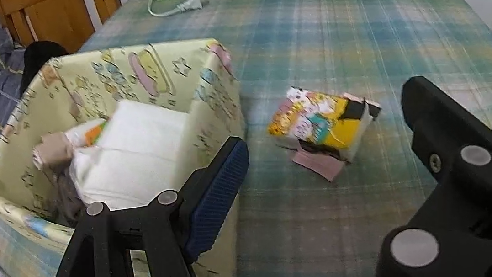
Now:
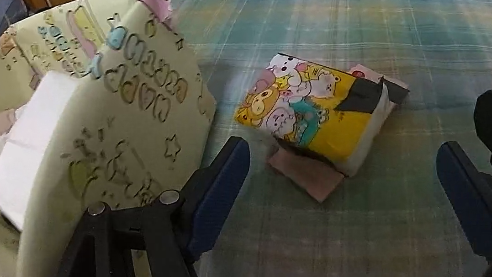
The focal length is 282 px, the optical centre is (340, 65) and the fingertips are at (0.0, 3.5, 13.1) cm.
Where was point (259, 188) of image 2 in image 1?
[287, 177]
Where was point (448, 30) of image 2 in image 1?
[408, 64]
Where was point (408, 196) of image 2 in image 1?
[388, 175]
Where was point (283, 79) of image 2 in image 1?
[298, 103]
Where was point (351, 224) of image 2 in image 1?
[353, 194]
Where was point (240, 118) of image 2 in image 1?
[272, 130]
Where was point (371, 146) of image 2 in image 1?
[360, 144]
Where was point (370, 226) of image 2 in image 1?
[366, 195]
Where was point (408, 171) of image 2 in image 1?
[386, 159]
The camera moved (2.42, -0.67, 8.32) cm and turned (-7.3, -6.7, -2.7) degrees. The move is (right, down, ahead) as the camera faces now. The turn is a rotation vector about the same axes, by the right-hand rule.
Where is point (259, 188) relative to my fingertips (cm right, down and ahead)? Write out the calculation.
In image 1: (287, 177)
Lens distortion: significant, but it mostly cancels in the depth
Corrected for the turn = (287, 177) rotated by (7.3, 6.7, 2.7) degrees = (318, 134)
Parallax in x = 318 - 259 = 59 px
Pixels from centre = 318 - 340 = -22 px
Depth = (focal length × move right - pixels from centre × move ahead) / parallax = (282 × 2.42 - (-22) × 8.32) / 59 = (682.44 - (-183.04)) / 59 = 865.48 / 59 = 14.7 cm
Right of the camera ≈ -4.7 cm
Down from the camera ≈ 7.1 cm
Offset = (right, down, depth) - fingertips = (-4.7, 7.1, 14.7) - (0.0, 3.5, 13.1) = (-4.7, 3.6, 1.6) cm
Would closing now pinch that exact spot? no
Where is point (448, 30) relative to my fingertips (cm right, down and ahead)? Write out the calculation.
In image 1: (408, 64)
Lens distortion: small
Corrected for the turn = (408, 64) rotated by (7.3, 6.7, 2.7) degrees = (446, 31)
Parallax in x = 446 - 448 = -2 px, too small to triangulate
Depth by eye ≈ 23.5 cm
Right of the camera ≈ 9.5 cm
Down from the camera ≈ -3.1 cm
Offset = (right, down, depth) - fingertips = (9.5, -3.1, 23.5) - (0.0, 3.5, 13.1) = (9.5, -6.6, 10.4) cm
Would closing now pinch that exact spot? no
